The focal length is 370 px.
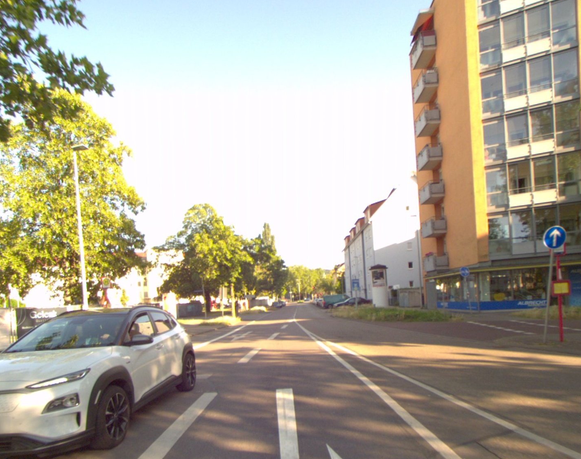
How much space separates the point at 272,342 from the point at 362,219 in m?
55.5

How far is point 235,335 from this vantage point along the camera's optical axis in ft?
59.7

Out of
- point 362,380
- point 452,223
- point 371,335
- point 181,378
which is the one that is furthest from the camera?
point 452,223

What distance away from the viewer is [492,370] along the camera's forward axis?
291 inches

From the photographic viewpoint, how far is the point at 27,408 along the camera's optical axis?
2.96 metres

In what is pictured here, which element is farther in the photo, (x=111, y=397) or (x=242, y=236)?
(x=242, y=236)

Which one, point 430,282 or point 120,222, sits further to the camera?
point 430,282

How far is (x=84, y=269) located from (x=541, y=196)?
24.7m

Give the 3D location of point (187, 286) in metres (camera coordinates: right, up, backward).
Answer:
(-12.82, -7.07, -45.06)

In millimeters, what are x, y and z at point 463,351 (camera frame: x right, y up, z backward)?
(4922, -3476, -10378)

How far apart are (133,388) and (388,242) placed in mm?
53489

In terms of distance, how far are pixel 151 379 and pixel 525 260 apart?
2318 centimetres

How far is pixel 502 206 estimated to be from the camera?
22913 mm

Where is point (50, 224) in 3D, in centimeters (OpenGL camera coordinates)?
(-1102, 18, -1700)

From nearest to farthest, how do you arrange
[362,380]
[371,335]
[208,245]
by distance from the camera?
[362,380], [371,335], [208,245]

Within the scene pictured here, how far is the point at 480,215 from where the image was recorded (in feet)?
75.8

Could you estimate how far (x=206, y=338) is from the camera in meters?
18.1

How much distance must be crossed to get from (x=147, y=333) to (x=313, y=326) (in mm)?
17227

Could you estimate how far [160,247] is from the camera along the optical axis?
49.3 metres

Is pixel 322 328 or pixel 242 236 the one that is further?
pixel 242 236

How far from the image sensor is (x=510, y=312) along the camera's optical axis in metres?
22.3

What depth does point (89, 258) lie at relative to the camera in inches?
871

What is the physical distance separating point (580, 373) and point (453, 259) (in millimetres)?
21722
